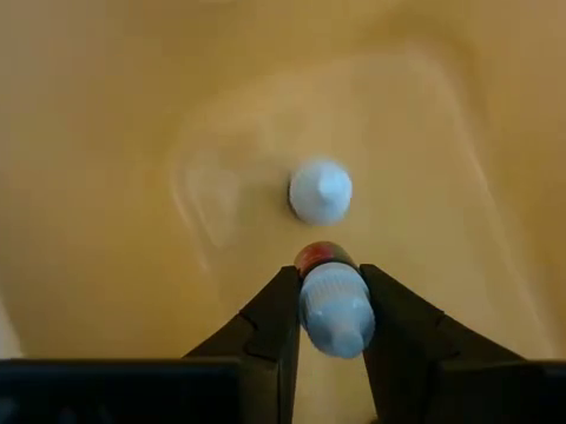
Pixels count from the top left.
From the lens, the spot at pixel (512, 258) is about 13.9 cm away.
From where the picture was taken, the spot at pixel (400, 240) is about 13.9 cm away.
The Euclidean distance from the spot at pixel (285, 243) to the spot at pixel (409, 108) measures 6.7 cm.
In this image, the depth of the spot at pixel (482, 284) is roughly 14.0 cm.
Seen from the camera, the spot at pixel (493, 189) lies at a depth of 13.9 cm.
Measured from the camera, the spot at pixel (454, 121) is 13.9 cm away.
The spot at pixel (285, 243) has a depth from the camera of 13.5 cm.
